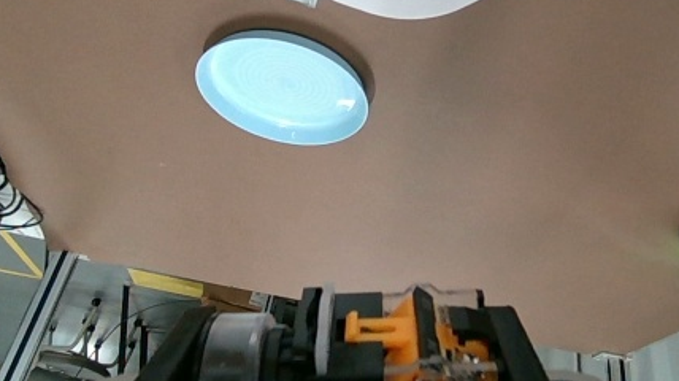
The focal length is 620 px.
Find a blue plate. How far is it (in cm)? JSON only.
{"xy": [280, 86], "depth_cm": 65.3}
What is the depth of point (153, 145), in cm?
80.4
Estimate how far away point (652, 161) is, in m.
0.688
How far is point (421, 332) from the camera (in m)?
0.130
